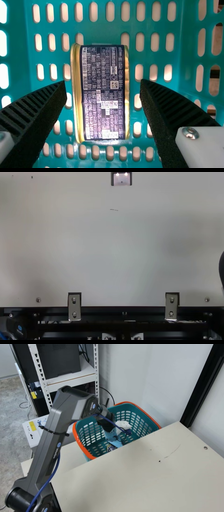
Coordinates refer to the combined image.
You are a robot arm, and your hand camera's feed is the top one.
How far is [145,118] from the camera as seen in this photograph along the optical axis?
7.14 inches

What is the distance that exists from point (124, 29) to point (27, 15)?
12.2 centimetres

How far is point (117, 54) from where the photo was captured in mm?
120

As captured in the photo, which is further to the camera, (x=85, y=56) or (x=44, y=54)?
(x=44, y=54)

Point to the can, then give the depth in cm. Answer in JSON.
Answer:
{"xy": [104, 92], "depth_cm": 12.2}

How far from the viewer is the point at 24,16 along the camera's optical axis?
16.5 centimetres

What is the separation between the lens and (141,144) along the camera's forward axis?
0.614 feet

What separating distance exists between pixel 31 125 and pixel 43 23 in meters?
0.139

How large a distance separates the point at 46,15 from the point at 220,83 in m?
0.198

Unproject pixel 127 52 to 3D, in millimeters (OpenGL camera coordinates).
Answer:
(14, 26, -123)

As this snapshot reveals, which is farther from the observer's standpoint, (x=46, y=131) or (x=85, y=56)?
(x=85, y=56)

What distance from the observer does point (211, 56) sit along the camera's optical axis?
0.121 meters

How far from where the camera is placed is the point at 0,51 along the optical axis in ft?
0.460

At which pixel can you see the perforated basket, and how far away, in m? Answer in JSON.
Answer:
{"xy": [185, 52], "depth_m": 0.159}

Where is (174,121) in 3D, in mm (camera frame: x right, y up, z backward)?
(37, -24, -80)

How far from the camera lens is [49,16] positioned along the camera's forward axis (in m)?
0.167

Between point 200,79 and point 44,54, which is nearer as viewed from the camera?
point 200,79

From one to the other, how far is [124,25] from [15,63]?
0.136m

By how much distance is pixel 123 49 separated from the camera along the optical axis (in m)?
0.122
